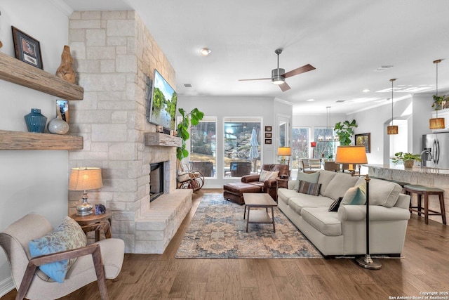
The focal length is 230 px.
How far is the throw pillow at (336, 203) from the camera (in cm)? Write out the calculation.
Edges: (339, 197), (333, 211)
Physical size ≈ 21.8 cm
Size in pixels = √((339 − 333)² + (211 − 197)²) = 15 px
Depth = focal length × physical size ÷ size in pixels = 230 × 21.8 ÷ 15 = 334.3 cm
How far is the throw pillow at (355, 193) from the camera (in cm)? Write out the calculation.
Edges: (341, 200), (366, 200)
Physical size ≈ 30.6 cm
Size in pixels = 366 − 341 = 25 px
Depth = focal length × physical size ÷ size in pixels = 230 × 30.6 ÷ 25 = 281.5 cm
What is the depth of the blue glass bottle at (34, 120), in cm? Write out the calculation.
Edges: (35, 108), (35, 132)
Physical size ≈ 24.1 cm
Size in pixels = 132 − 108 = 24 px
Depth = focal length × physical size ÷ size in pixels = 230 × 24.1 ÷ 24 = 231.0 cm
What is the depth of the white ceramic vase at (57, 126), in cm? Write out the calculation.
Edges: (47, 126), (69, 126)
Physical size ≈ 24.0 cm
Size in pixels = 69 − 47 = 22 px
Depth = focal length × physical size ÷ size in pixels = 230 × 24.0 ÷ 22 = 250.9 cm
